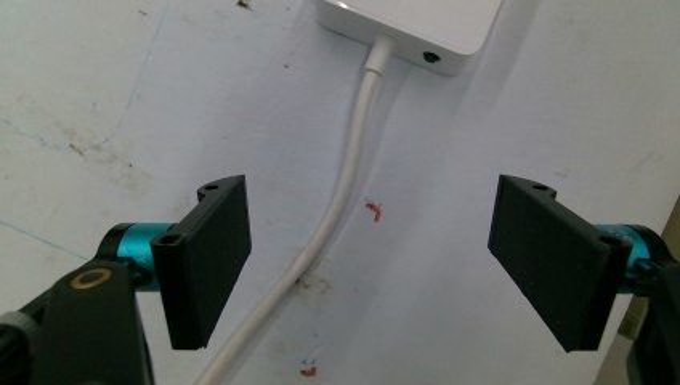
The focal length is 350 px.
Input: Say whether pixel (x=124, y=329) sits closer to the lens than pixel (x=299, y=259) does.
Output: Yes
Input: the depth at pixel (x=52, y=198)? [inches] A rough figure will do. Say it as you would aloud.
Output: Eight inches
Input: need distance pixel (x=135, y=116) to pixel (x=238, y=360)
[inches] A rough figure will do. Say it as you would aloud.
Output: Six inches
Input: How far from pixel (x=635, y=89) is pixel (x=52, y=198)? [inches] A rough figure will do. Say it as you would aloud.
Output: Thirteen inches
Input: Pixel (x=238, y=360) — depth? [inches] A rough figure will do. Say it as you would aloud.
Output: Eight inches
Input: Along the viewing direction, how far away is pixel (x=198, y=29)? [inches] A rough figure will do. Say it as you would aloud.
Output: Eight inches
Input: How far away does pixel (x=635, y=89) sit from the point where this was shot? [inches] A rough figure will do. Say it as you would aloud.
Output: Seven inches
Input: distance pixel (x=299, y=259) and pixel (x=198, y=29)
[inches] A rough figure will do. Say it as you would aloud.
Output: Five inches
